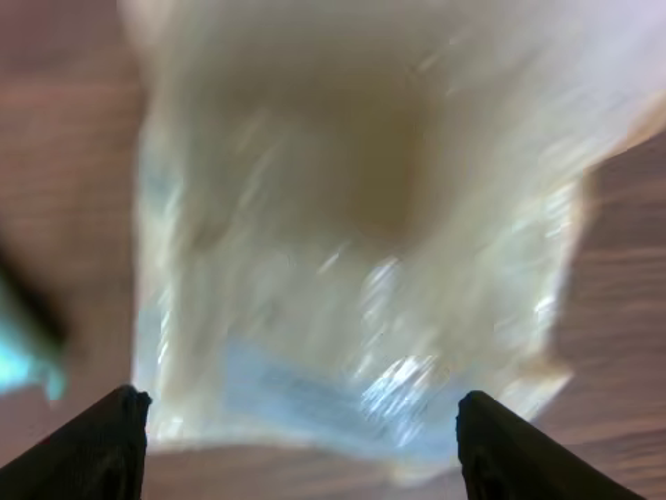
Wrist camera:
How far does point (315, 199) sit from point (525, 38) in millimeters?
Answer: 75 millimetres
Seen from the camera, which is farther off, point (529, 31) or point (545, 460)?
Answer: point (529, 31)
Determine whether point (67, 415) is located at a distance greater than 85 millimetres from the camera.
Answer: yes
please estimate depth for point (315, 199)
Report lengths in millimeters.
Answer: 146 millimetres
